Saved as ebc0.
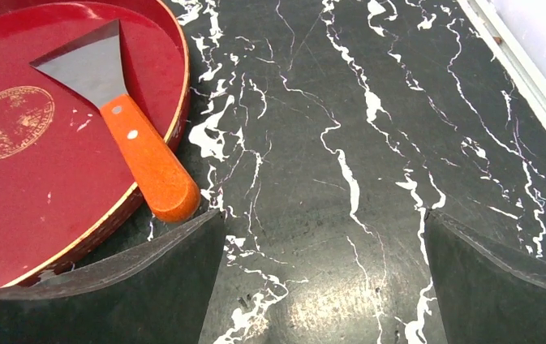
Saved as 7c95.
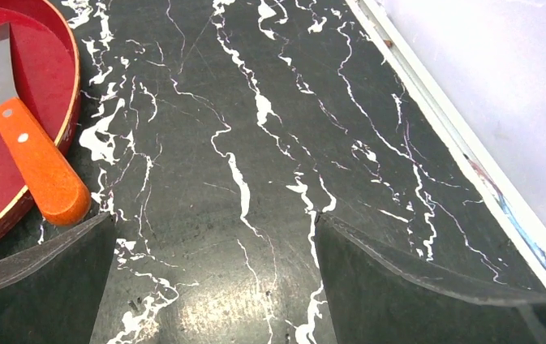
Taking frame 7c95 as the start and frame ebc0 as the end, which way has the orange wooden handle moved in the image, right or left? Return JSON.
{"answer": "right"}

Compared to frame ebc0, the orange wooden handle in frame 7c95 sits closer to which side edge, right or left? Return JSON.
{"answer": "left"}

